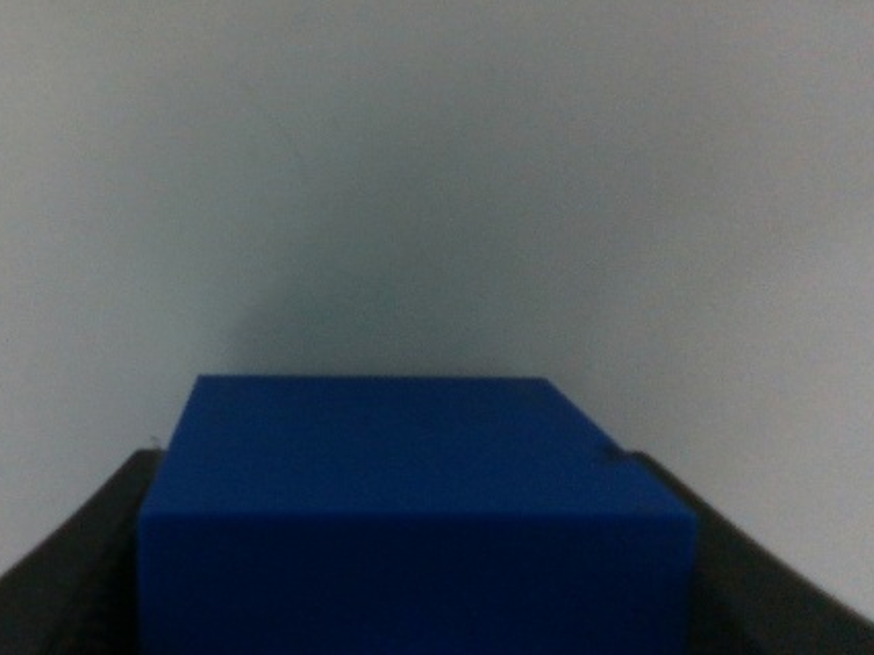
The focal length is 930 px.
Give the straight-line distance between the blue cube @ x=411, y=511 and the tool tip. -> About 2.3 cm straight-line.
